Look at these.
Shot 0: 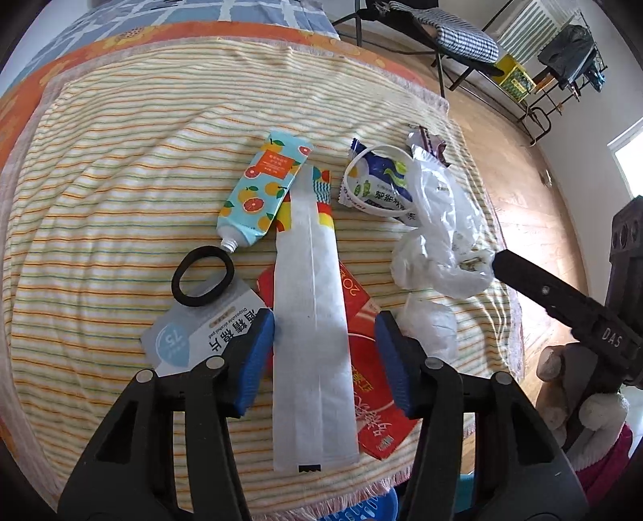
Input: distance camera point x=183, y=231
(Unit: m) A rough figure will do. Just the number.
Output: 0.14
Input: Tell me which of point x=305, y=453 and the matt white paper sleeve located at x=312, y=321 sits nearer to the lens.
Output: point x=305, y=453
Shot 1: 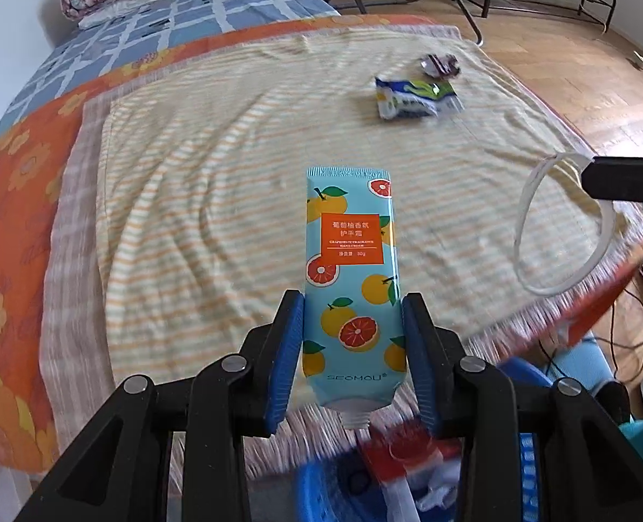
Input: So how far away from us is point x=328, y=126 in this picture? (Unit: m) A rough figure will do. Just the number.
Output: 0.32
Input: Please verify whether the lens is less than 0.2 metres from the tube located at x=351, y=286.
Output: Yes
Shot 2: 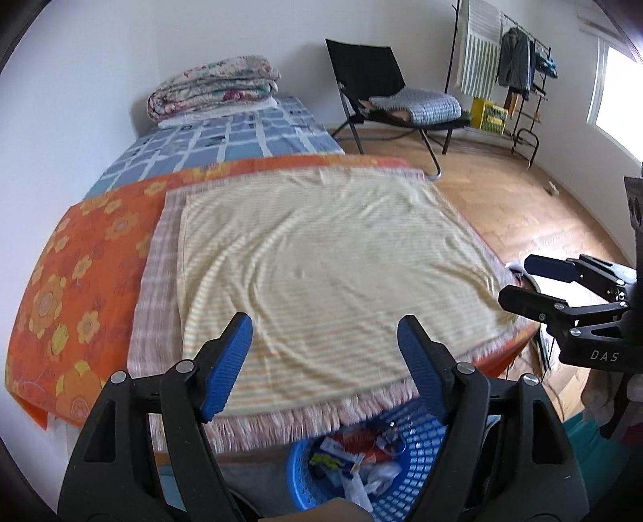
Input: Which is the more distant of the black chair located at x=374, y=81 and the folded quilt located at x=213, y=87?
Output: black chair
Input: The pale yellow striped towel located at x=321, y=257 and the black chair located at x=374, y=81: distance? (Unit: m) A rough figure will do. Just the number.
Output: 1.54
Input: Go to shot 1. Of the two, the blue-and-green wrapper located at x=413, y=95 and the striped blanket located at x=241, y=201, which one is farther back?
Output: blue-and-green wrapper
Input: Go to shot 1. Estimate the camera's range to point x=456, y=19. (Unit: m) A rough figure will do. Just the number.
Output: 1.22
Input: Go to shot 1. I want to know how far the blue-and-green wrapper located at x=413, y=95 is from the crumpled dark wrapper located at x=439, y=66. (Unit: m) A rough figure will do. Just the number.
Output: 0.09
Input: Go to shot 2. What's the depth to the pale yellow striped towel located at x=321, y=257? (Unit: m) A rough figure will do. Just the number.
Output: 0.38
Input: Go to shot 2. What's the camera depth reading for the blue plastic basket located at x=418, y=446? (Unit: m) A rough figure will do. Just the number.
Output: 0.33
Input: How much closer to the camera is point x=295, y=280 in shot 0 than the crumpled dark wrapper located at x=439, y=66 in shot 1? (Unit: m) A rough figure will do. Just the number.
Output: 0.23
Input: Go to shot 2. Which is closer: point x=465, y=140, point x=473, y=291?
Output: point x=473, y=291
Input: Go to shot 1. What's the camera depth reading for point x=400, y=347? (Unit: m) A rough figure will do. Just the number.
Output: 0.11
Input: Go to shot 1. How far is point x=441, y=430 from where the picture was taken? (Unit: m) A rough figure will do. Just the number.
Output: 0.07
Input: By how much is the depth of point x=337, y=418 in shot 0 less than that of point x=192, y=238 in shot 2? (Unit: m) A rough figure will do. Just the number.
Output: 0.30
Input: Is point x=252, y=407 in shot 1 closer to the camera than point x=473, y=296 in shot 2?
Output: Yes
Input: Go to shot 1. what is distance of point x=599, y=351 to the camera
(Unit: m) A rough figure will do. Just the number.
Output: 0.46
